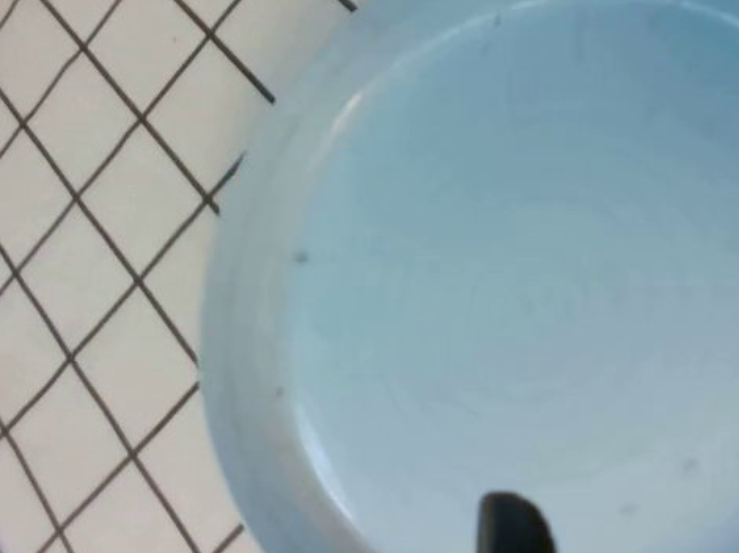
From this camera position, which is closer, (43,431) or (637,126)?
(637,126)

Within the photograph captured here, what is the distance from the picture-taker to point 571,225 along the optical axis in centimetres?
28.5

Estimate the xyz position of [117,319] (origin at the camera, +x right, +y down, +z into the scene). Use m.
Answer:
(-0.103, 0.018, 0.384)

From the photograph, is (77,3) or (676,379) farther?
(77,3)

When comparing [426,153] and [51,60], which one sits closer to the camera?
[426,153]

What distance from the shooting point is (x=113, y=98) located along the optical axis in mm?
404

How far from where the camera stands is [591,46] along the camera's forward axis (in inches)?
11.41

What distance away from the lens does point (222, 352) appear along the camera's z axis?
0.327m

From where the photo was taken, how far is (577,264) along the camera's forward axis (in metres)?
0.282

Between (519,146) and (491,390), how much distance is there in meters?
0.076

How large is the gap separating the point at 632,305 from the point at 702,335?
0.020 meters

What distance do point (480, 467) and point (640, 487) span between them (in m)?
0.047

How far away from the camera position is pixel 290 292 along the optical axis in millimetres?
331

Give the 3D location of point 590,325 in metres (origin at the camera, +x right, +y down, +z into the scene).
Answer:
(0.064, 0.014, 0.278)

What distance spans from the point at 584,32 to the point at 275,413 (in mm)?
158

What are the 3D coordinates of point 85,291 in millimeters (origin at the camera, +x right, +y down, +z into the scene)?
(-119, 6, 395)

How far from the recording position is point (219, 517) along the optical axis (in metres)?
0.344

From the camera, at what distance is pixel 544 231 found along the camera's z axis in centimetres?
28.9

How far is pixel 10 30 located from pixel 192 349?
0.200 m

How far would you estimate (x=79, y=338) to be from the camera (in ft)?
1.289

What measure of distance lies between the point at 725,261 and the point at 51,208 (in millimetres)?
280
